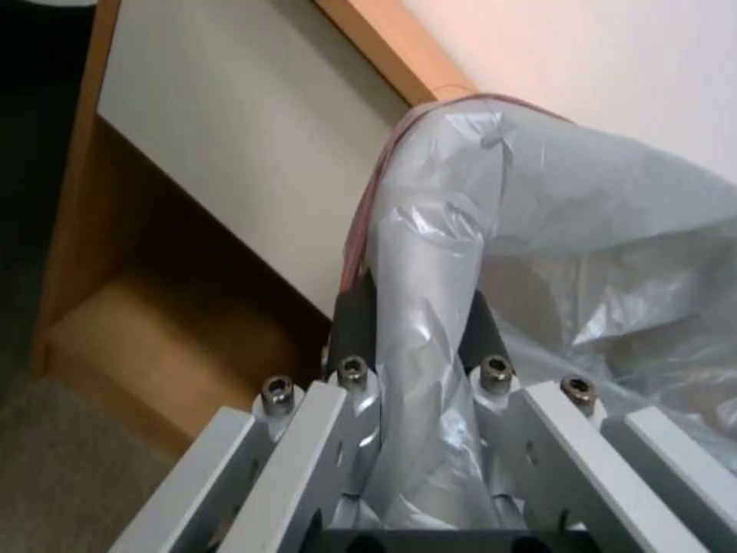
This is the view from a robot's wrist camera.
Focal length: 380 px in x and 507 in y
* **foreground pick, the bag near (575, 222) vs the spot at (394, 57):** bag near (575, 222)
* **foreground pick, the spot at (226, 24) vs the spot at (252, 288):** spot at (226, 24)
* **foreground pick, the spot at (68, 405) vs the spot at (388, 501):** spot at (388, 501)
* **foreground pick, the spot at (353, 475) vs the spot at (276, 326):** spot at (353, 475)
